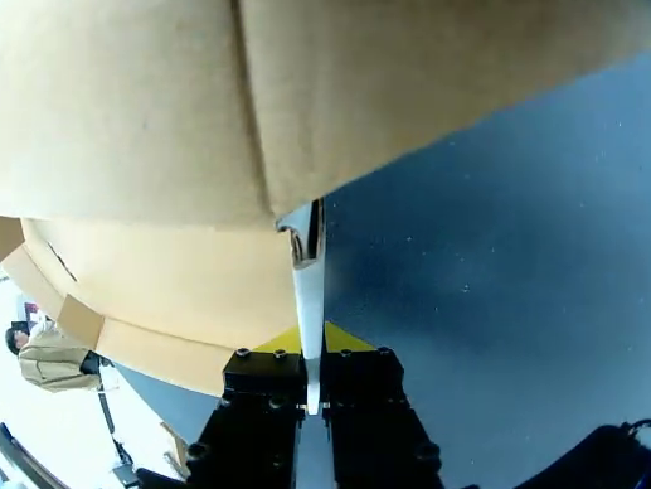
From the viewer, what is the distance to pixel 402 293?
0.522ft

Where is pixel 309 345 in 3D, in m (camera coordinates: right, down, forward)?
(-0.005, 0.032, 0.078)

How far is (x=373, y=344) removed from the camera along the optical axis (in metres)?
0.164

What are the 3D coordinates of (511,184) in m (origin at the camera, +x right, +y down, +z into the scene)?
(0.116, -0.035, 0.132)

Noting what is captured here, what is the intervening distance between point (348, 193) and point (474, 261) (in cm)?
9.4

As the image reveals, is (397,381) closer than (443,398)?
Yes

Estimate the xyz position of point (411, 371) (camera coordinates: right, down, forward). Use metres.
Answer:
(0.056, 0.083, 0.153)

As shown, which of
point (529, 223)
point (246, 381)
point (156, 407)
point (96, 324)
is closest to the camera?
point (246, 381)

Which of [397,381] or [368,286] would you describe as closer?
[397,381]

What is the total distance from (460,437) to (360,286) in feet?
0.451

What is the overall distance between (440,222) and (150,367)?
0.699 feet

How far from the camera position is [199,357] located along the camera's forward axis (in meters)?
0.149

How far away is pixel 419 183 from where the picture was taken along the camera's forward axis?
0.517 ft

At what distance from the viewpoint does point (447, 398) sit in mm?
140

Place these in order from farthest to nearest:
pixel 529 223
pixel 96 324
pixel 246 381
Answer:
pixel 96 324 > pixel 529 223 > pixel 246 381

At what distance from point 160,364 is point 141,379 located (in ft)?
0.896

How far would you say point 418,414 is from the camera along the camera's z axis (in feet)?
0.483

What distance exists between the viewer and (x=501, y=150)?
134 millimetres

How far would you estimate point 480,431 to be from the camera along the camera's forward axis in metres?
0.127

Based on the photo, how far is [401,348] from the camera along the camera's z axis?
6.17 inches

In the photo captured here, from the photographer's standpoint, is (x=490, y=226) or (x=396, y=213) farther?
(x=396, y=213)

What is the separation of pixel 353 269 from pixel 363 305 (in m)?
0.025

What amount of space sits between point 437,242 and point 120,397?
11.641 ft
